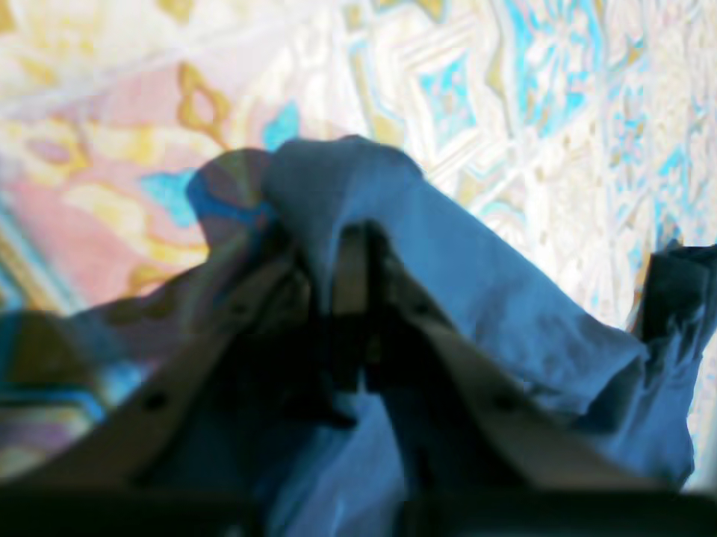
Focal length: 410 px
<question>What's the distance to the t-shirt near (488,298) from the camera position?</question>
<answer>173mm</answer>
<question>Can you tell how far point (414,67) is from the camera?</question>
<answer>136mm</answer>
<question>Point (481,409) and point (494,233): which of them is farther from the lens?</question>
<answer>Point (494,233)</answer>
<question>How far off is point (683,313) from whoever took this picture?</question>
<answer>315mm</answer>
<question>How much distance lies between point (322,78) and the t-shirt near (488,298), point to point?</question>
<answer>110mm</answer>
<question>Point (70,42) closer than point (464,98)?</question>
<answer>Yes</answer>
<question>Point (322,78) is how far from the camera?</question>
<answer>113mm</answer>
